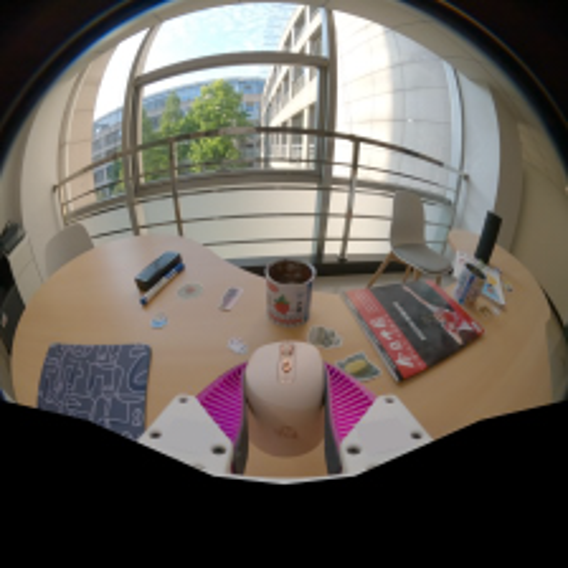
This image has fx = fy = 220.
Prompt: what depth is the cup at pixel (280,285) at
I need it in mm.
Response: The cup at pixel (280,285) sits about 311 millimeters away.

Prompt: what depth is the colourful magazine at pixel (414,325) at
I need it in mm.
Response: The colourful magazine at pixel (414,325) sits about 345 millimeters away.

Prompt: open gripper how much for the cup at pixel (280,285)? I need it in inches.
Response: Probably around 2.7 inches.

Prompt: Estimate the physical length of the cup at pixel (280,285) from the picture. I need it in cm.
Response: 9.8 centimeters end to end.

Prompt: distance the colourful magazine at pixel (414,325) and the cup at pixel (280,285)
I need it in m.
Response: They're about 0.254 meters apart.

